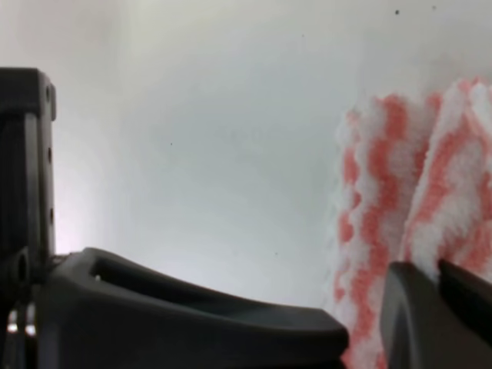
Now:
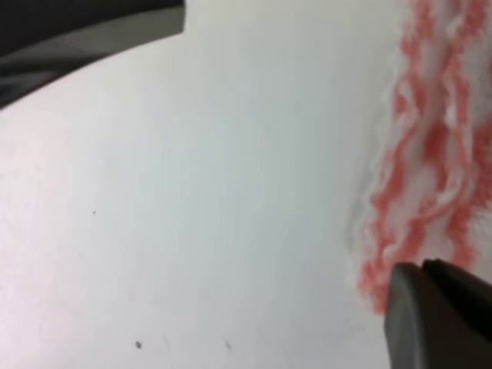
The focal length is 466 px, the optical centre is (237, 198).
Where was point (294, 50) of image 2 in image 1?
[257, 185]
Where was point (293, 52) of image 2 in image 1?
[255, 186]
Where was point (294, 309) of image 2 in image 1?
out of view
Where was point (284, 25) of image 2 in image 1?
[247, 165]
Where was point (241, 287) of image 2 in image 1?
out of view
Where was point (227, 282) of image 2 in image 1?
out of view
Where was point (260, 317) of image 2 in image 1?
out of view
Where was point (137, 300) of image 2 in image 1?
out of view
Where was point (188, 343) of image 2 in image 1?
out of view
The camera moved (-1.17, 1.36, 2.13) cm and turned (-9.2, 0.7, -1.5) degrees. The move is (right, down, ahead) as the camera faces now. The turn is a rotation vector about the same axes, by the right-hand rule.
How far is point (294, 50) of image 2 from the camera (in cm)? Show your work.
Same point in image 1: (257, 185)
Lens distortion: small
Without the rotation = (257, 185) rotated by (9.2, -0.7, 1.5) degrees = (253, 110)
Shift in y = 110 - 50 = 60 px
Pixels from centre = 110 - 198 = -88 px
Depth = (focal length * move down - pixels from centre * move ahead) / shift = (466 * 1.36 - (-88) * 2.13) / 60 = (633.76 - (-187.44)) / 60 = 821.2 / 60 = 13.7 cm
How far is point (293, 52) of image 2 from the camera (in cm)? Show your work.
Same point in image 1: (255, 186)
Lens distortion: small
Without the rotation = (255, 186) rotated by (9.2, -0.7, 1.5) degrees = (251, 111)
Shift in y = 111 - 52 = 59 px
Pixels from centre = 111 - 198 = -87 px
Depth = (focal length * move down - pixels from centre * move ahead) / shift = (466 * 1.36 - (-87) * 2.13) / 59 = (633.76 - (-185.31)) / 59 = 819.07 / 59 = 13.9 cm
